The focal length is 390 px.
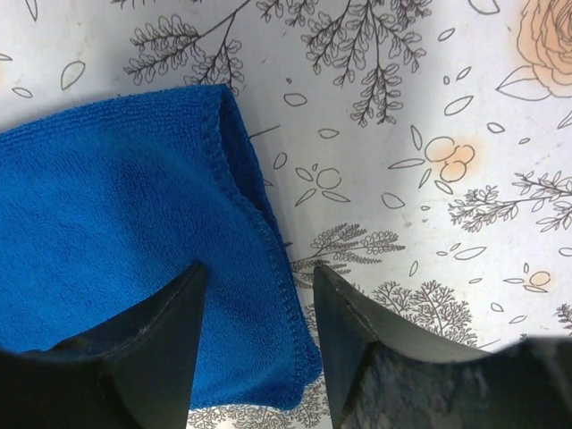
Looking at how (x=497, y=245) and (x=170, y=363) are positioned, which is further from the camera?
(x=497, y=245)

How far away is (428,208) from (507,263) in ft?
0.137

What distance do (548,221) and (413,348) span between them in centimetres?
10.6

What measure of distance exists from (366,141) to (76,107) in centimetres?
9.3

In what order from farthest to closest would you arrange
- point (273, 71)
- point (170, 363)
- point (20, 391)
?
point (273, 71) → point (170, 363) → point (20, 391)

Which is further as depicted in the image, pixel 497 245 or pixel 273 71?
pixel 497 245

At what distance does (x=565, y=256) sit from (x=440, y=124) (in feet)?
0.250

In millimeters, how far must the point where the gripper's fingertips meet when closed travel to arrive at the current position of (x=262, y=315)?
24

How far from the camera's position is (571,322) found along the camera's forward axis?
168 millimetres

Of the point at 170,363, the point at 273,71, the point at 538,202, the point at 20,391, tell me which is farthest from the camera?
the point at 538,202

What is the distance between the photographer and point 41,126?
0.118m

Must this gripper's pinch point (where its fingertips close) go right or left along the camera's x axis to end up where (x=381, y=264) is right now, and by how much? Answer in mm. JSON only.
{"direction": "right", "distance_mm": 47}

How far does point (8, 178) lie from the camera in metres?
0.125

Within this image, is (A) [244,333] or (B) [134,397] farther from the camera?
(A) [244,333]

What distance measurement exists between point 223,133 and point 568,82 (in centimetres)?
10.4

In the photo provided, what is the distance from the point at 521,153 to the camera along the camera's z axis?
0.428ft

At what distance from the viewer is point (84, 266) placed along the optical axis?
5.81 inches

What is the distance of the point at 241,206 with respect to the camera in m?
0.129

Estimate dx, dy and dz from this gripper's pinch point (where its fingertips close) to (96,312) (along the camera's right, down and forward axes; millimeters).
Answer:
(-70, 23, 11)

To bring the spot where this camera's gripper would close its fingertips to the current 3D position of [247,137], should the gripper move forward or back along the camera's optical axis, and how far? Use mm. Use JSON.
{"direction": "back", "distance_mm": 26}

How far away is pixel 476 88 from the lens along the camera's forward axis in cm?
12.0

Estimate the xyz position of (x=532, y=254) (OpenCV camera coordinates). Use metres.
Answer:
(0.092, 0.015, 0.150)

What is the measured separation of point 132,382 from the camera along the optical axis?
0.203ft

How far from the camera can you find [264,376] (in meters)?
0.177

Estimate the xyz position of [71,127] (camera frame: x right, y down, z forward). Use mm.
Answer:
(-67, -27, 117)

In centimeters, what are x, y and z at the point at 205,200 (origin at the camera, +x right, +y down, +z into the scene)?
(-2.8, -0.5, 13.1)
